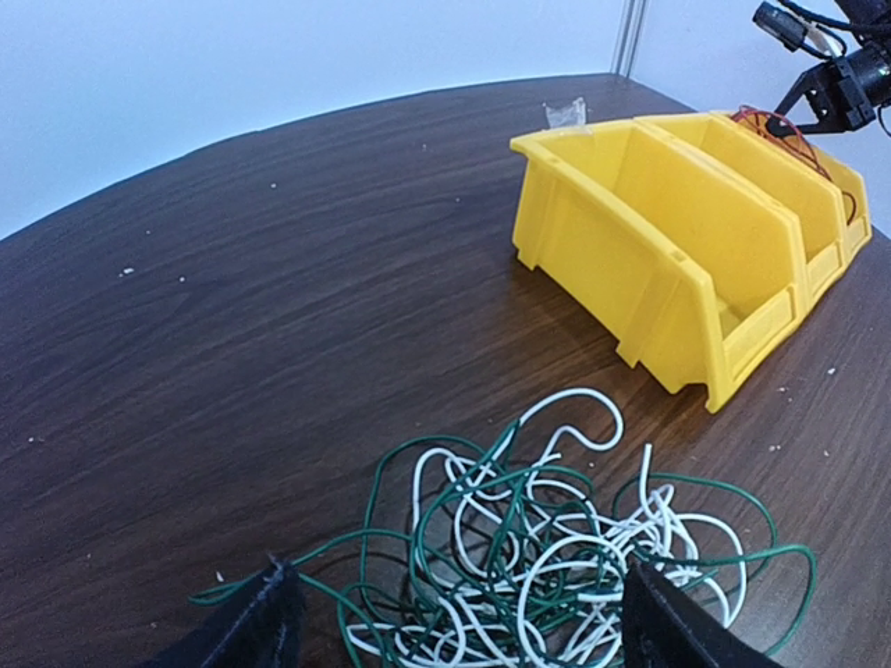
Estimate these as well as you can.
- Tell me the gap between the fingertips and the yellow tray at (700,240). I need it in centimeters.
- 29.0 centimeters.
